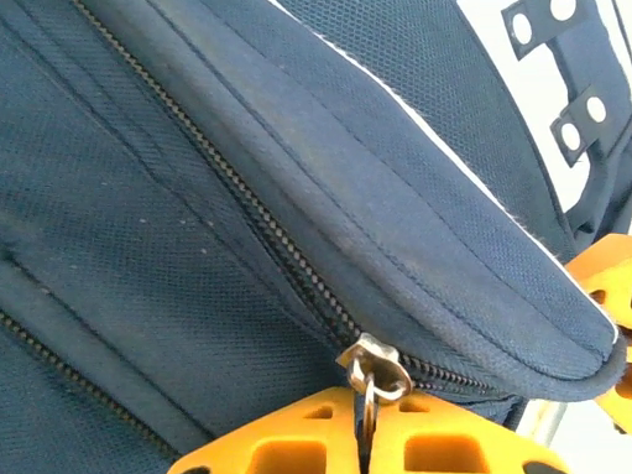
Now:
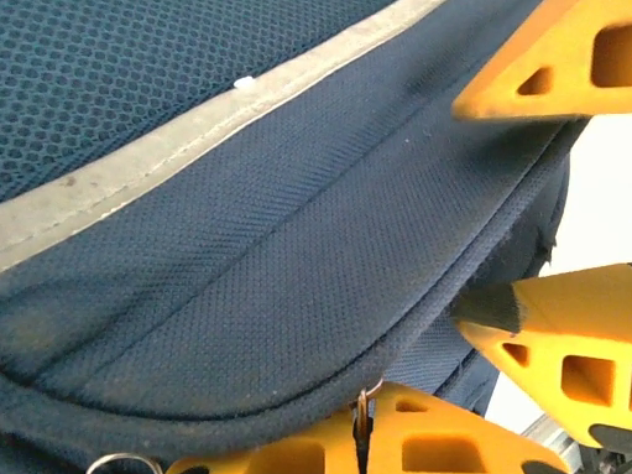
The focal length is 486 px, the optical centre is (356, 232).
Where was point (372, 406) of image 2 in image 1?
on the gripper
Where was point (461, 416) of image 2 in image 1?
on the gripper
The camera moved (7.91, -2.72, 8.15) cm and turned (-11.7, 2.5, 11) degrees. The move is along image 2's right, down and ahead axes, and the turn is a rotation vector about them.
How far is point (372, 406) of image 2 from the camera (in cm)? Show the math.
Match in image 1: it moves with the camera, so can't triangulate
Depth by eye: about 8.1 cm
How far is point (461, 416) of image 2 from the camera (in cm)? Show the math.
Match in image 1: it moves with the camera, so can't triangulate
Depth by eye: about 7.6 cm
